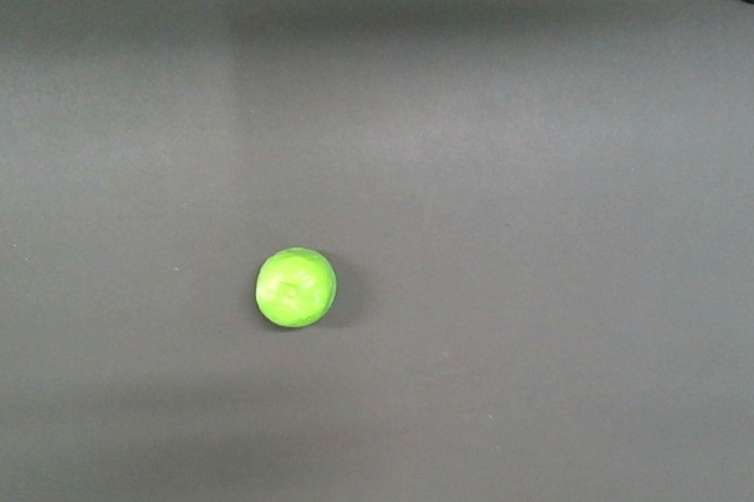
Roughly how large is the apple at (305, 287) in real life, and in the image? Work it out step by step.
Actual size ≈ 7.5 cm
Opposite edges: (255, 287), (336, 287)
Size in the image = 336 − 255 = 81 px
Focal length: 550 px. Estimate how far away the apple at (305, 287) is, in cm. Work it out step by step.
Distance = focal length × actual size / size in the image = 550 × 7.5 / 81 = 50.9 cm
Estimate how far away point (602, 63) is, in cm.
52.3
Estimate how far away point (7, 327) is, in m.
0.572
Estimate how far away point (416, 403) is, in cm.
59.1
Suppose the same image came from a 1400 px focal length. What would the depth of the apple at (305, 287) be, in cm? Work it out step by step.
Distance = focal length × actual size / size in the image = 1400 × 7.5 / 81 = 129.6 cm
